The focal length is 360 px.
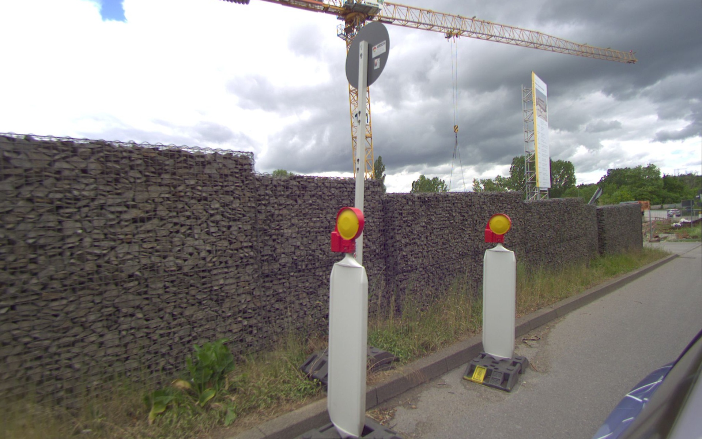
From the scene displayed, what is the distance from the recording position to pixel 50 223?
2460 millimetres

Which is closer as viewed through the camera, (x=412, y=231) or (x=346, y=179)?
(x=346, y=179)

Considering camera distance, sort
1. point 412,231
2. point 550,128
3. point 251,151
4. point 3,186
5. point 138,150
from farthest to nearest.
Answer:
1. point 550,128
2. point 412,231
3. point 251,151
4. point 138,150
5. point 3,186

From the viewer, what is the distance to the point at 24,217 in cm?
237

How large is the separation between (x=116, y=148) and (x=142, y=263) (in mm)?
866

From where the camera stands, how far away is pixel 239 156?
3376 mm

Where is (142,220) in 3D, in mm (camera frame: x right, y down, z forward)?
(-1618, 40, 2886)

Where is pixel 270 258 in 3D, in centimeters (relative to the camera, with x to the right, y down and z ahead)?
(-79, 44, 380)

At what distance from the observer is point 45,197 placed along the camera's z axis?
8.03 feet

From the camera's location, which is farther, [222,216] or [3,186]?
[222,216]

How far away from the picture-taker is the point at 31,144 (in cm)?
242

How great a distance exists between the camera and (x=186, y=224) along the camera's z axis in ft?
10.1

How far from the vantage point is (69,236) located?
252cm

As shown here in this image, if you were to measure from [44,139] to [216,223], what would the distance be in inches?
51.9

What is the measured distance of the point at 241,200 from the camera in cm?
338

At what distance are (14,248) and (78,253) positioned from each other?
33cm

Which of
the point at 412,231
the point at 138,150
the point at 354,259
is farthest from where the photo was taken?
the point at 412,231

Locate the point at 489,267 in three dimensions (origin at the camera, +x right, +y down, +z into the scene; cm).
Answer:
(248, 87, 631)

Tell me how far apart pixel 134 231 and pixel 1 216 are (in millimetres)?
750

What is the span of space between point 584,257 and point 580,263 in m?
0.16

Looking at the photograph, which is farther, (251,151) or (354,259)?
(354,259)

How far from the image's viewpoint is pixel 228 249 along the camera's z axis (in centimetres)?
329

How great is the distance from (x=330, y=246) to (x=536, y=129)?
17.0 metres
